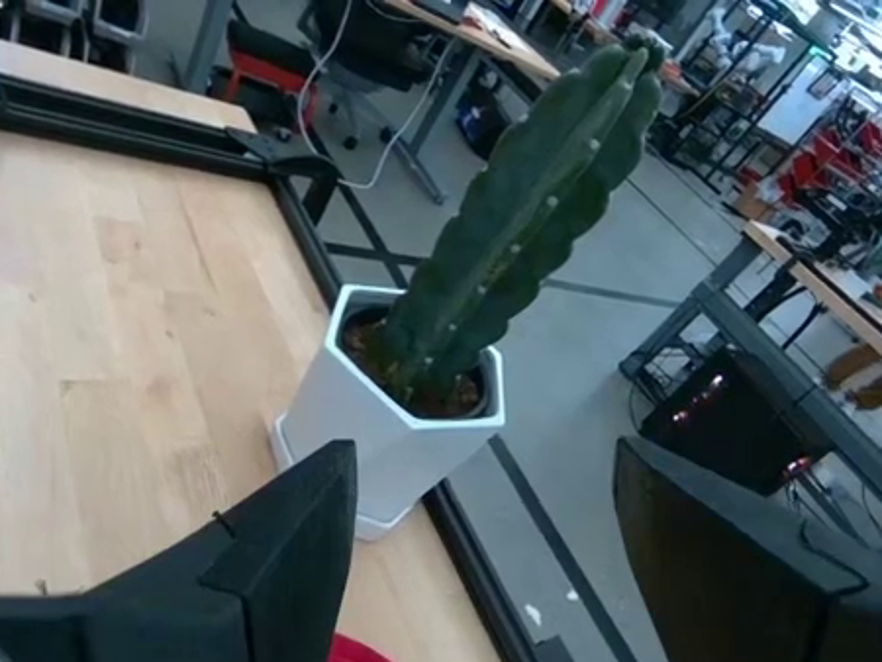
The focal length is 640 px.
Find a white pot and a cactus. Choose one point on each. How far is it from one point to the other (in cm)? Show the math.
White pot: pixel (412, 449), depth ≈ 39.3 cm
Cactus: pixel (565, 157), depth ≈ 32.5 cm
Difference across the image ≈ 17.8 cm
Depth difference = 39.3 − 32.5 = 6.8 cm
Total distance = √(difference across the image² + depth difference²) = √(17.8² + 6.8²) = 19.1 cm
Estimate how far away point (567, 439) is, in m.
2.335
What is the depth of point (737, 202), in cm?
510.0
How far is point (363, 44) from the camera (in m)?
3.042
